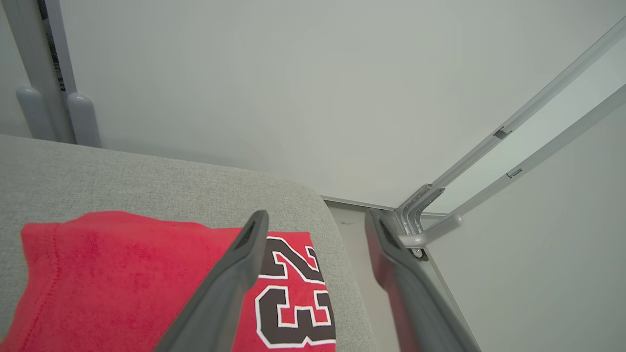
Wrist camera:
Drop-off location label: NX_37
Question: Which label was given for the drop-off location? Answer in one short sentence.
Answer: The drop-off location label is NX_37.

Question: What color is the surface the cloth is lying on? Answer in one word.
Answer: Gray

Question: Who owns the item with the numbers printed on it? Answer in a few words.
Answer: Can't tell from the photo

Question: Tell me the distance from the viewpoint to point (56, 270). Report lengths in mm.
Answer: 134

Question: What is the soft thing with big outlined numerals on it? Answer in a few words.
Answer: A piece of clothing, perhaps a jersey

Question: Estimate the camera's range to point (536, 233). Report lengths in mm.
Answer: 524

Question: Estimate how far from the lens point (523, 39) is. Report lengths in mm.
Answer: 456

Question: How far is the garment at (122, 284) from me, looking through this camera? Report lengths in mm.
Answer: 144

